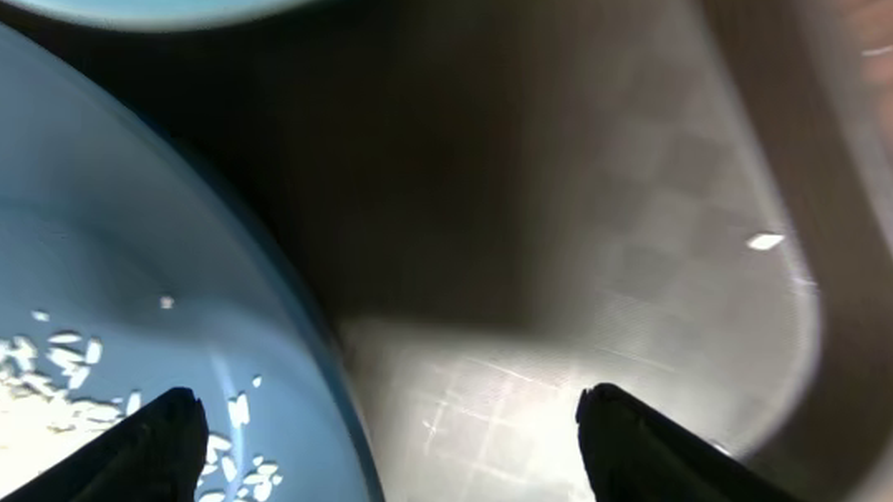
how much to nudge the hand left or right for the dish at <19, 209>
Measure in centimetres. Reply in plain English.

Close to 8.2 centimetres to the left.

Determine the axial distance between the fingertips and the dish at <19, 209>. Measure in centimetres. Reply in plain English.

I'd say 3.9 centimetres.

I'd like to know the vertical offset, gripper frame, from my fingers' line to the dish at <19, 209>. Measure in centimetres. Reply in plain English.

Moving 2.2 centimetres up aligns it.

